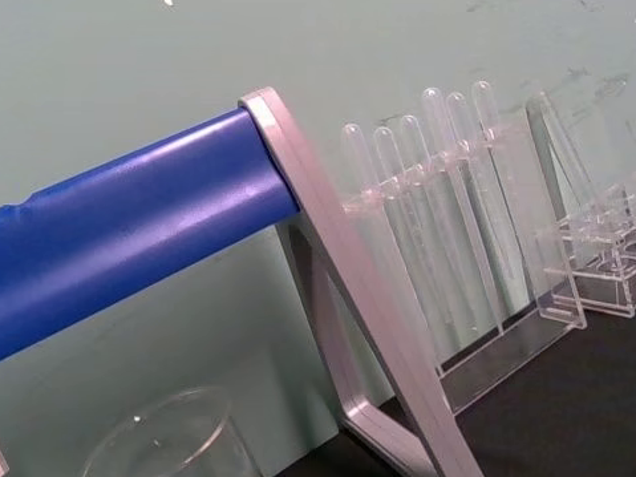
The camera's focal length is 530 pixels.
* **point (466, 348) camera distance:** 51 centimeters
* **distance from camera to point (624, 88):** 63 centimeters
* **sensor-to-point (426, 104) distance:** 51 centimeters
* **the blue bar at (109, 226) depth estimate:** 27 centimeters
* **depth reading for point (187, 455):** 34 centimeters
